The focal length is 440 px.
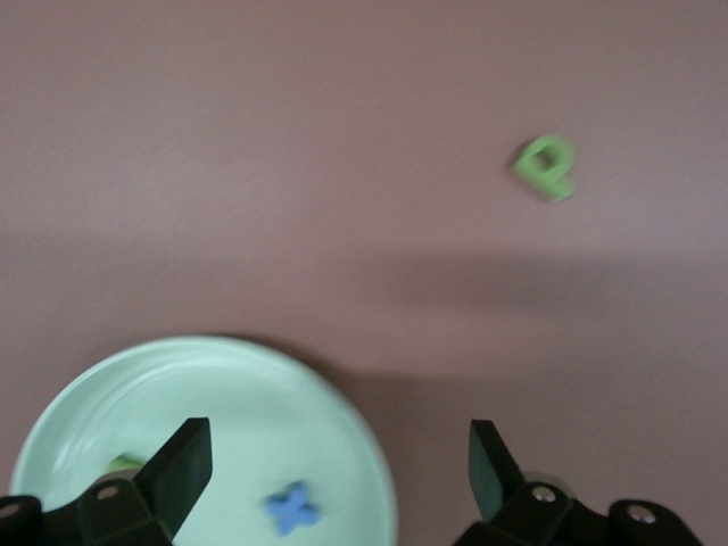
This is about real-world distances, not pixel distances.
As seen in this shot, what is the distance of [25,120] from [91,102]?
0.037 metres

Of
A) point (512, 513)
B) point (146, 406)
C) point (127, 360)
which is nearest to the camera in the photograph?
point (512, 513)

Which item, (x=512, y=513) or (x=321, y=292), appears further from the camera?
(x=321, y=292)

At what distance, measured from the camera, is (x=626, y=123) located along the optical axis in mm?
236

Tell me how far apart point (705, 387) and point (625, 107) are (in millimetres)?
165

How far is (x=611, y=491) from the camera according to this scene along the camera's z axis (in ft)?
0.842

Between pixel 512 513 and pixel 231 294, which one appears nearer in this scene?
pixel 512 513

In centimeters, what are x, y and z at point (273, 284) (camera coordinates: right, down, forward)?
(-5.2, 0.4, 24.4)

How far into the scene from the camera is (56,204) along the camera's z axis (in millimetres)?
239

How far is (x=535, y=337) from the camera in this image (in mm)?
247

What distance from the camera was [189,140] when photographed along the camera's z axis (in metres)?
0.236

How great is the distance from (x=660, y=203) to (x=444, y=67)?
140mm

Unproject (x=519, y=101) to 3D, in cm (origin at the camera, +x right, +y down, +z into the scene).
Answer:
(8.1, -9.4, 23.5)

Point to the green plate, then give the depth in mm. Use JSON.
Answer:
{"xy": [226, 393], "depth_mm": 244}

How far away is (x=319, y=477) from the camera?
24.9 cm

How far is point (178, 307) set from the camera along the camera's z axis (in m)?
0.245

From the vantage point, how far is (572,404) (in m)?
0.251

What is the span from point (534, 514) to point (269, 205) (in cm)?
19.2

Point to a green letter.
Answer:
[123,464]
